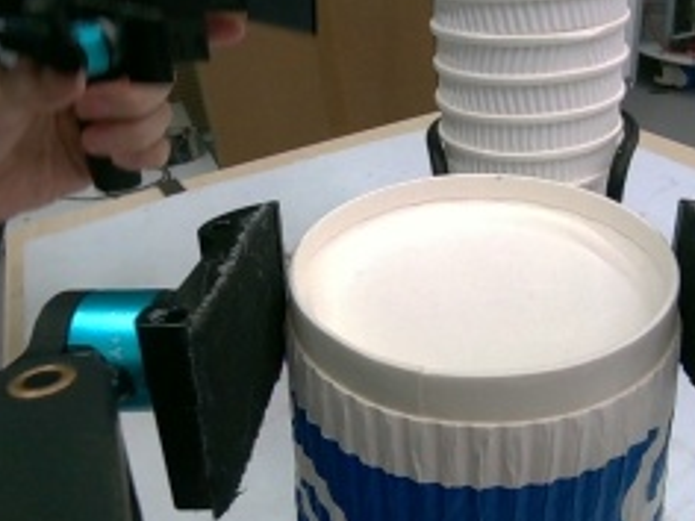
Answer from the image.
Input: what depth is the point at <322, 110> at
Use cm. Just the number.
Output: 197.1
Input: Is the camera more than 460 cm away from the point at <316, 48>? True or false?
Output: False
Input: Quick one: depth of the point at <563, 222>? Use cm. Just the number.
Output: 11.4
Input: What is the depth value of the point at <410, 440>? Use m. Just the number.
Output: 0.081
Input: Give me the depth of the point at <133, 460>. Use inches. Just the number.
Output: 12.4
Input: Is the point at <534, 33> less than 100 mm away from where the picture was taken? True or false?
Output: False
